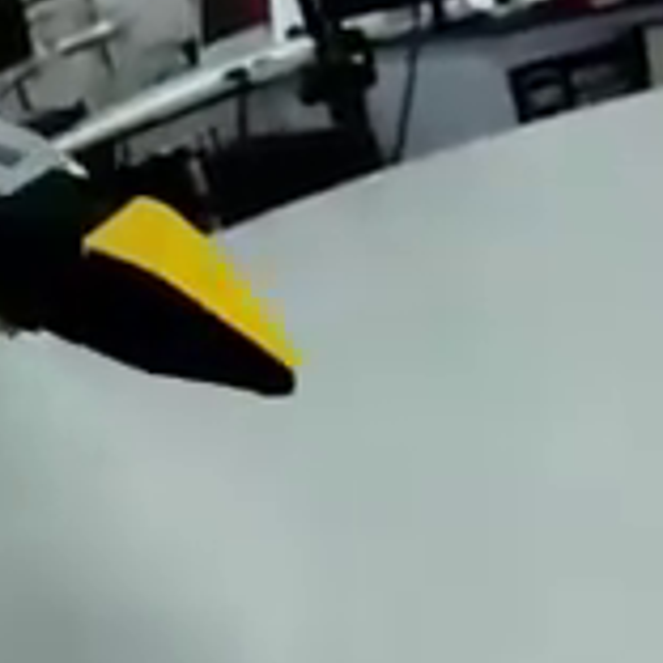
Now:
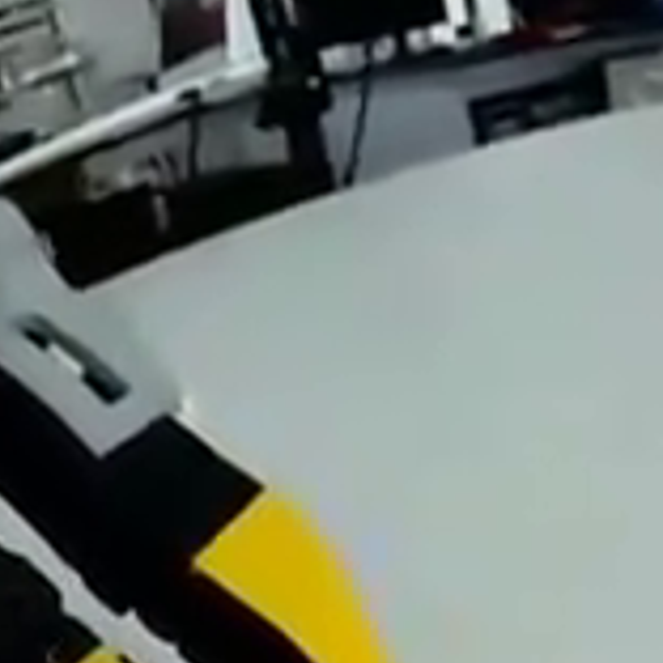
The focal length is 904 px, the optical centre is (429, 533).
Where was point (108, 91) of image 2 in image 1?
[142, 58]
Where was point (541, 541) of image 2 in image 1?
[604, 549]
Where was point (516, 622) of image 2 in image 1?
[582, 631]
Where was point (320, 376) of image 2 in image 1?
[378, 369]
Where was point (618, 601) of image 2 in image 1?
out of view
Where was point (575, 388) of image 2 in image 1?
[632, 389]
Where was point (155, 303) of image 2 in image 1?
hidden
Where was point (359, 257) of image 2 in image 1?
[409, 241]
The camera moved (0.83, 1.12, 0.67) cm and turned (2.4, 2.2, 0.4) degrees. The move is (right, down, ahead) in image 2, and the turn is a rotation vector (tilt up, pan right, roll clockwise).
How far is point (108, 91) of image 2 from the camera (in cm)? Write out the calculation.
Same point in image 1: (142, 58)
Lens distortion: too large to triangulate
Depth by eye ~ 372.3 cm
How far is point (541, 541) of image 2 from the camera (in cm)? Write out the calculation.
Same point in image 1: (604, 549)
Lens distortion: small
With the camera's turn undone = (604, 549) rotated by (-2.4, -2.2, -0.4) degrees = (569, 586)
Shift in y = 586 - 541 = 45 px
Pixels from centre = 586 - 533 = 53 px
Depth = (focal length * move down - pixels from centre * move ahead) / shift = (904 * 1.12 - 53 * 0.67) / 45 = (1012.48 - 35.51) / 45 = 976.97 / 45 = 21.7 cm
